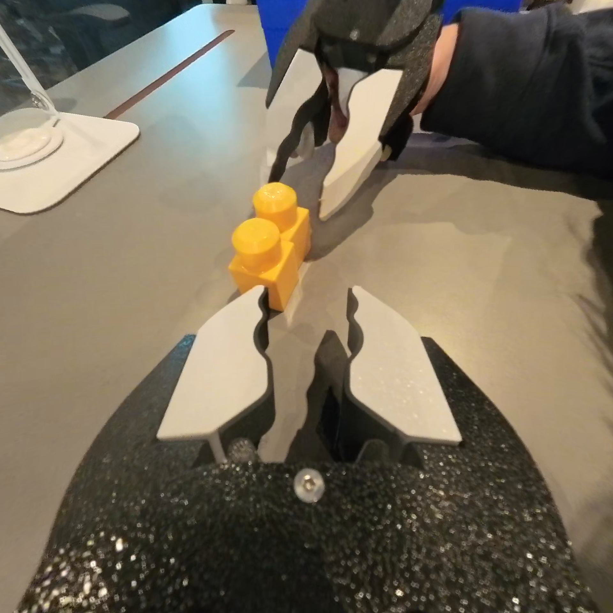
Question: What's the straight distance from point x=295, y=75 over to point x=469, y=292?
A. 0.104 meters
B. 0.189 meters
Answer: B. 0.189 meters

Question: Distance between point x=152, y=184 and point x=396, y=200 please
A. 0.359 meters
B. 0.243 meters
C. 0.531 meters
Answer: B. 0.243 meters

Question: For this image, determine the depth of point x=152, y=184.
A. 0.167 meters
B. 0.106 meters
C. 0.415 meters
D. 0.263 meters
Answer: D. 0.263 meters

